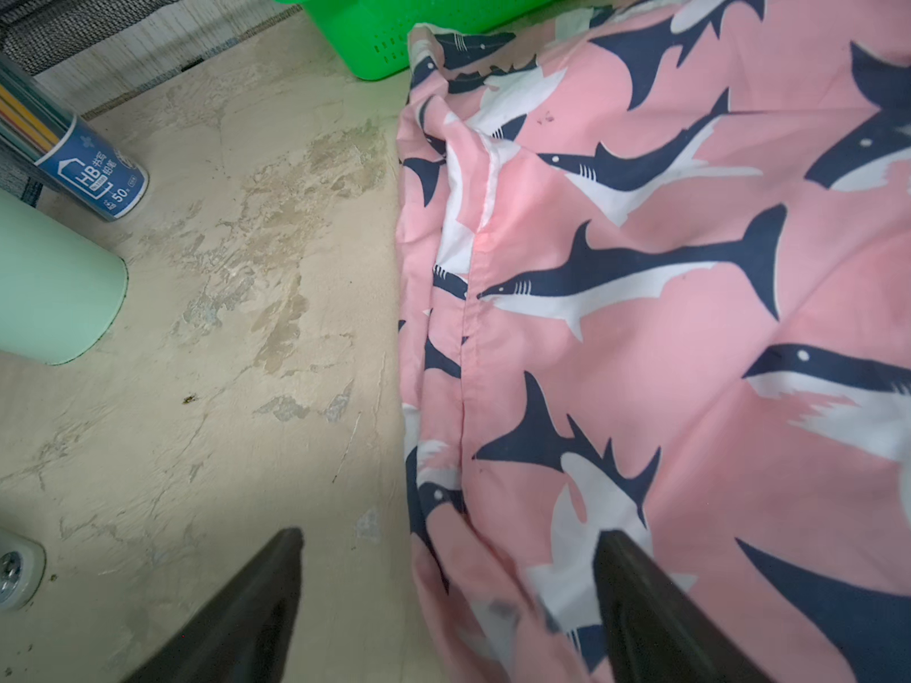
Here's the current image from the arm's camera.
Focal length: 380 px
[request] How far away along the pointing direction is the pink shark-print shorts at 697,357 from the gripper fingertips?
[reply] 7.6 centimetres
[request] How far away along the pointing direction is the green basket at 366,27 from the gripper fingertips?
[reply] 31.2 centimetres
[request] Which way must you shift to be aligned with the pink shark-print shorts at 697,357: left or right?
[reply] right
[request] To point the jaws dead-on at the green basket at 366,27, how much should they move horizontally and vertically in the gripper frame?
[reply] 7.2 centimetres left; 15.4 centimetres up
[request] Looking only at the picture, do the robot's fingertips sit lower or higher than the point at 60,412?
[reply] lower
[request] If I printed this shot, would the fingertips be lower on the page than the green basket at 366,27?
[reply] yes
